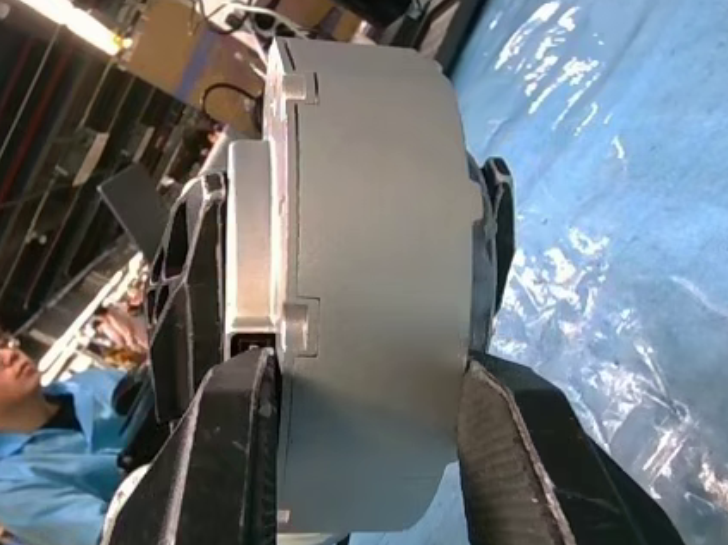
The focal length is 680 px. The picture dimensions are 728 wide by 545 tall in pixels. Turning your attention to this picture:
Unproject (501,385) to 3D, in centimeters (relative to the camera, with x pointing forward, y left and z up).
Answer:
(8.3, -1.6, -1.4)

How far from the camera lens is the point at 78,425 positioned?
3.376 feet

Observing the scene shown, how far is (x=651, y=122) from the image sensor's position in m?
0.30

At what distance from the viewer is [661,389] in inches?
8.51

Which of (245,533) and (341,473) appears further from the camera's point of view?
(341,473)

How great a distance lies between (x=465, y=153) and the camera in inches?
3.88

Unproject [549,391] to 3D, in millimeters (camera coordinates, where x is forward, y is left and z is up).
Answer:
(83, -22, -14)

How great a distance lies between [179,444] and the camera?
0.234 ft

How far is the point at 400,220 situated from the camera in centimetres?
9.1

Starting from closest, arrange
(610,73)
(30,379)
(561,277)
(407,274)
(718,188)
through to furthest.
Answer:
(407,274) → (718,188) → (561,277) → (610,73) → (30,379)

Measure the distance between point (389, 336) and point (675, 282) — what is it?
17.7 cm

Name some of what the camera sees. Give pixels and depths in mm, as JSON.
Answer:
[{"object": "motor housing", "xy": [372, 255], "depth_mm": 90}]

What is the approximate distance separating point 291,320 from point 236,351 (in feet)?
0.08

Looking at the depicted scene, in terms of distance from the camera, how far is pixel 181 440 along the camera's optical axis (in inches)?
2.82

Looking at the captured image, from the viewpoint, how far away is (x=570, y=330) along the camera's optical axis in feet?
0.90

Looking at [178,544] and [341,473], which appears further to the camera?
[341,473]

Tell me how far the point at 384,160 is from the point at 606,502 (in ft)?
0.17

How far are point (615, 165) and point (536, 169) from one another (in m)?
0.07
